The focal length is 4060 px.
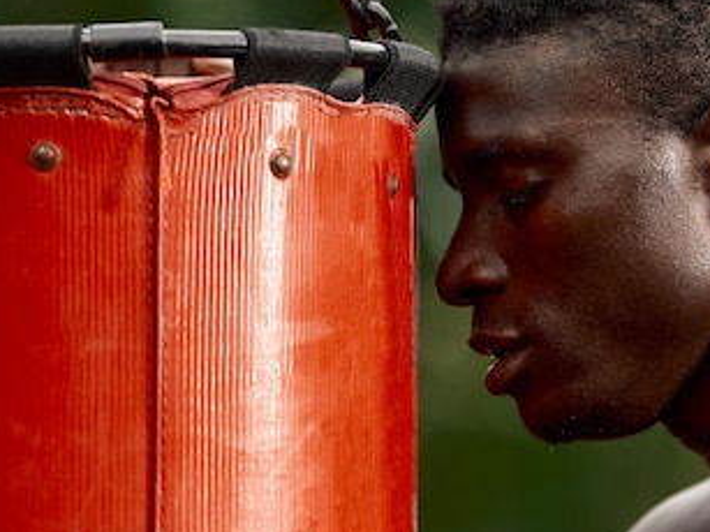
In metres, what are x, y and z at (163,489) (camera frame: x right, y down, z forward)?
(-0.16, 0.19, 3.43)

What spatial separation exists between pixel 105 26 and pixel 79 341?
0.30 m

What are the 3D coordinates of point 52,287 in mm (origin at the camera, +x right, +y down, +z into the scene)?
(-255, 18, 3418)

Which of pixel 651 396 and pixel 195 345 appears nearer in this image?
pixel 195 345

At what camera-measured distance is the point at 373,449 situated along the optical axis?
12.2ft

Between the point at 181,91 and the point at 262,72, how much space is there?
0.31 feet

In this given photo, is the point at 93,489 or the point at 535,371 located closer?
the point at 93,489

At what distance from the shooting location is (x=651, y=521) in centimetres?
498

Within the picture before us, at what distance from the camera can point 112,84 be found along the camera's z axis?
3.49m

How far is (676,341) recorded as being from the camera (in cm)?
406

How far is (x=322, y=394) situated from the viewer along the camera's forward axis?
11.8 feet

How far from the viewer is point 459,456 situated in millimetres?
12279

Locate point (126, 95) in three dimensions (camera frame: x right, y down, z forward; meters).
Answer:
(-0.20, -0.15, 3.47)

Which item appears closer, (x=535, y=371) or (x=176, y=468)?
(x=176, y=468)

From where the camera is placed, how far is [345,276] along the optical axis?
3652 millimetres

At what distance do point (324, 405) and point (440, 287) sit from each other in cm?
46

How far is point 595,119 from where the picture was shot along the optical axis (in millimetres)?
3994

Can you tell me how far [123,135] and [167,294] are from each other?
0.46 feet

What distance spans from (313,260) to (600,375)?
1.89ft

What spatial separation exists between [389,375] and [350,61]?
0.98ft

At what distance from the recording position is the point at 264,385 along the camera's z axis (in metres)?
3.51
